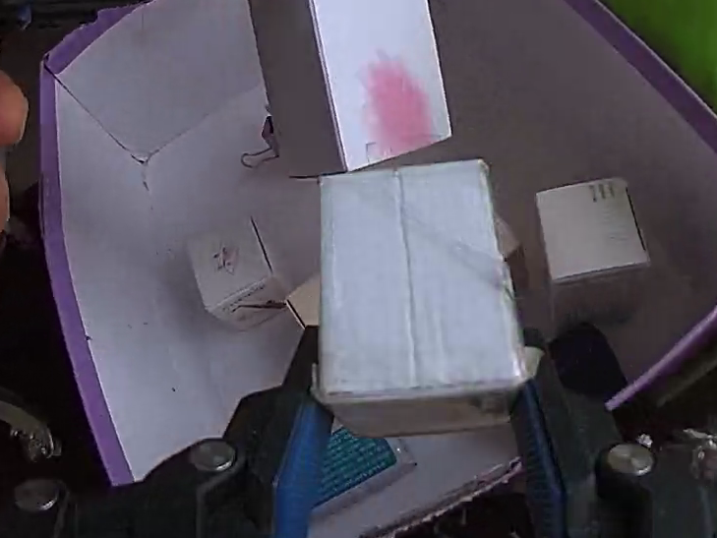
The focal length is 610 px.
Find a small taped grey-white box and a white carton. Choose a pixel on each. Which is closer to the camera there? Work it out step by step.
Small taped grey-white box: pixel (237, 280), depth ~ 28.2 cm
White carton: pixel (423, 343), depth ~ 9.9 cm
Comparison: 9.9 < 28.2
Answer: white carton
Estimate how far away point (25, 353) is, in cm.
87.3
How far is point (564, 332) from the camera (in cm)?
25.3
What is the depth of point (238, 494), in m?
0.07
